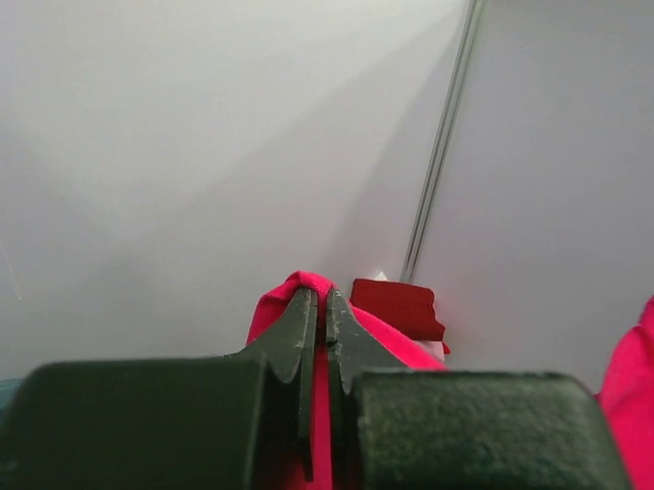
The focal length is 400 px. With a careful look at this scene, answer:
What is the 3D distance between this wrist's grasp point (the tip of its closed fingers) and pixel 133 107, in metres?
0.648

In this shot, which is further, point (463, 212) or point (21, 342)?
point (463, 212)

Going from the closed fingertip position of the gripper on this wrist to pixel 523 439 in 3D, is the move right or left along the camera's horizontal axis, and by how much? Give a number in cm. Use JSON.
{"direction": "right", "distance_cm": 1.7}

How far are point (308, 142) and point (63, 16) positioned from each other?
461 mm

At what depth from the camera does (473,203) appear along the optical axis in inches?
40.65

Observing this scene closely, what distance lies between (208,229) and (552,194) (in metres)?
0.738

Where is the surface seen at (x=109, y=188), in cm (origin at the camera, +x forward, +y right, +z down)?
(68.4, -37.8, -10.5)

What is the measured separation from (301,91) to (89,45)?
1.231 ft

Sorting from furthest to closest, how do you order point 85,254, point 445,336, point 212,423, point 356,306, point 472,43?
point 445,336, point 472,43, point 85,254, point 356,306, point 212,423

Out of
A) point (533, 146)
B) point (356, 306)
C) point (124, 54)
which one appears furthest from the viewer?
point (533, 146)

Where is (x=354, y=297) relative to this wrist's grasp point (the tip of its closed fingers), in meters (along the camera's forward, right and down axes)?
(0.904, 0.069, 0.110)

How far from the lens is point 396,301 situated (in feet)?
3.413

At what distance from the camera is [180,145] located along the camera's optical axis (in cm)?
72.0

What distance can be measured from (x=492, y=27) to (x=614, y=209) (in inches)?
20.48

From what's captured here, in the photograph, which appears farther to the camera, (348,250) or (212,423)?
(348,250)

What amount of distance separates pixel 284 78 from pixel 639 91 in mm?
655

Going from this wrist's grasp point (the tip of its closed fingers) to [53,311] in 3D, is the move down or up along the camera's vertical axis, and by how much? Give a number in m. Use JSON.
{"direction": "down", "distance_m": 0.096}

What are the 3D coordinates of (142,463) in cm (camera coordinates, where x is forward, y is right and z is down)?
(2.9, -1.4, 1.6)

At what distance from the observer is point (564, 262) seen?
85.1 cm

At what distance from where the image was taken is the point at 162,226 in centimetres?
76.3

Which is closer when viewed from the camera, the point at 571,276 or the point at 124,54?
the point at 124,54

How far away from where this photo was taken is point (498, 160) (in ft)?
3.161

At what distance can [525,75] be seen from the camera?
886 mm

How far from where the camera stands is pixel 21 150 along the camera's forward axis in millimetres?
595

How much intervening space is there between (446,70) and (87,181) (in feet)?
2.792

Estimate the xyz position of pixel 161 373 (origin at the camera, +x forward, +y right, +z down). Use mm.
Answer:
(33, -14, 11)

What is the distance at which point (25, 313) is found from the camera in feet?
2.274
